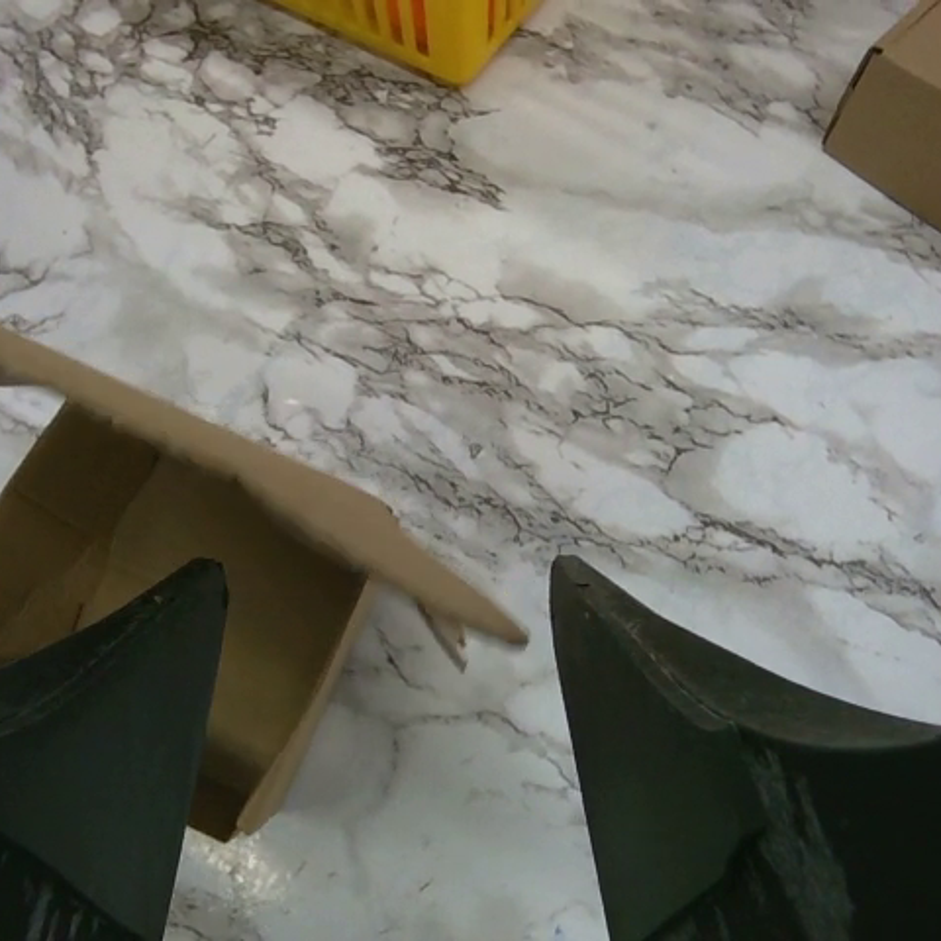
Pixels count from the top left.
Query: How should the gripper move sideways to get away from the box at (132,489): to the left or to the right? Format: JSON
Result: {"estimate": "right"}
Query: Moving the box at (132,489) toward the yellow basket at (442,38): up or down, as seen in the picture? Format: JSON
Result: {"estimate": "up"}
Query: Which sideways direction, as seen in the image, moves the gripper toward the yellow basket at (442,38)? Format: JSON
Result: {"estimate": "right"}
